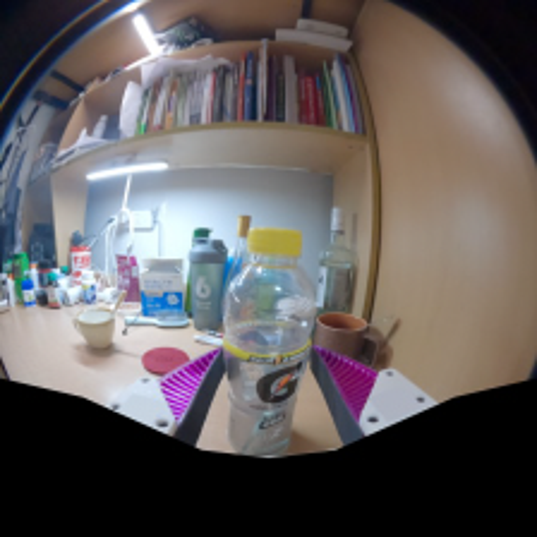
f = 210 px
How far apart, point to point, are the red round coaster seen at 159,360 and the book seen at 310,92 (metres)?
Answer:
0.700 m
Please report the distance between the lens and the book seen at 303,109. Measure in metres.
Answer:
0.399 m
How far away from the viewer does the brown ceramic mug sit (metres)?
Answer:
0.333 m
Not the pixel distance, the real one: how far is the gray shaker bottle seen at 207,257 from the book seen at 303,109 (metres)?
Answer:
0.434 m
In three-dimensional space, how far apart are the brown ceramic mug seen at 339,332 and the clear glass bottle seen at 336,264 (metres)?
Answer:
0.169 m
